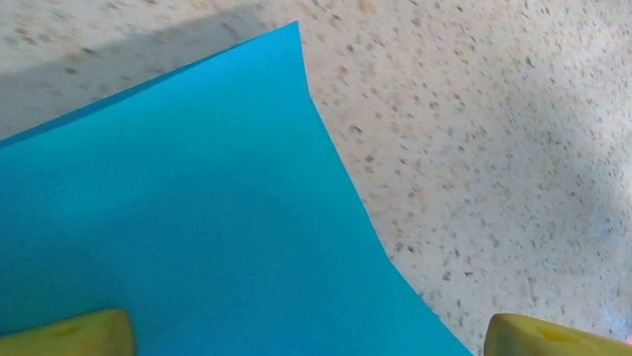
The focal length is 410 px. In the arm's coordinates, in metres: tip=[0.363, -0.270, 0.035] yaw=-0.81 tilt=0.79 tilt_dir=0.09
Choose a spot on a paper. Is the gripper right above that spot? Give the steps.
Paper: pixel (192, 202)
Going straight down, the gripper lands at: (261, 317)
Offset right in the picture ≈ -0.021 m
Offset up in the picture ≈ 0.031 m
Picture right, in the arm's axes = (cos(yaw), sin(yaw)) = (cos(-0.81), sin(-0.81)) = (0.689, -0.724)
Picture up, in the arm's axes = (-sin(yaw), cos(yaw)) = (0.724, 0.689)
Move = offset right × picture right + offset up × picture up = -0.021 × (0.689, -0.724) + 0.031 × (0.724, 0.689) = (0.008, 0.037) m
New position = tip + move = (0.363, -0.270) + (0.008, 0.037) = (0.371, -0.233) m
Length of the move = √(0.008² + 0.037²) = 0.038 m
Lined up (within 0.02 m)? 0.038 ≥ 0.02, so no
